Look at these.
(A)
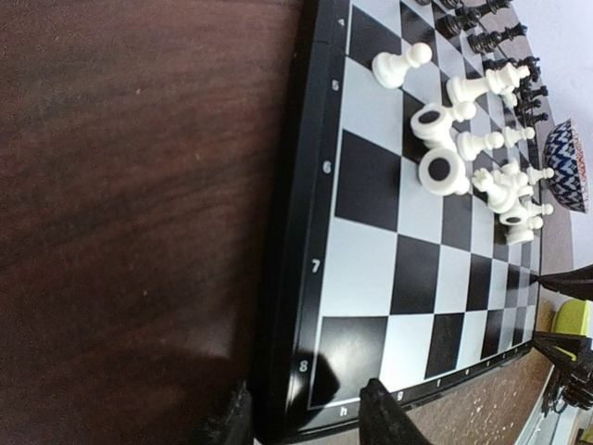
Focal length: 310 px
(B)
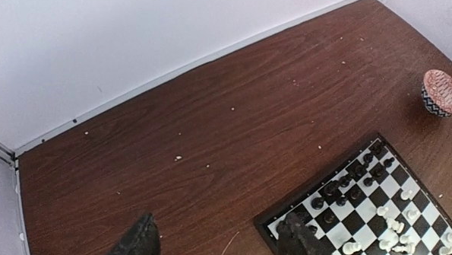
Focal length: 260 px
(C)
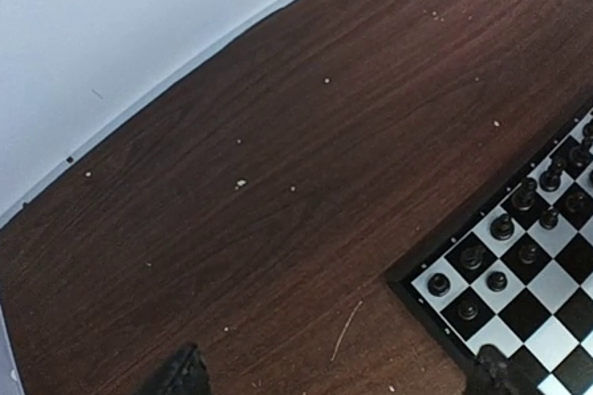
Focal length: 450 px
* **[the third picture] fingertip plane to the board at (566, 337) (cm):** 13.6
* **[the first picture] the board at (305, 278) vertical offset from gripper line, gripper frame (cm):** up 3.3
